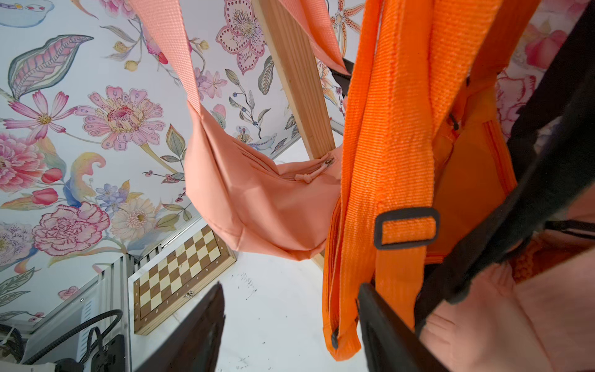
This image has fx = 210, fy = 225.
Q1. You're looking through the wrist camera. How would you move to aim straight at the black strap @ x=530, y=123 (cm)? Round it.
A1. 25 cm to the right and 4 cm up.

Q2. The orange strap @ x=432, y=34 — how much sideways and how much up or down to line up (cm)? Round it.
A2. 6 cm to the right and 10 cm up.

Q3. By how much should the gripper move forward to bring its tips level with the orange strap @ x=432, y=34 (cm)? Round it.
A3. 4 cm.

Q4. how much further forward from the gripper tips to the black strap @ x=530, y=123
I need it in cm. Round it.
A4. 16 cm.

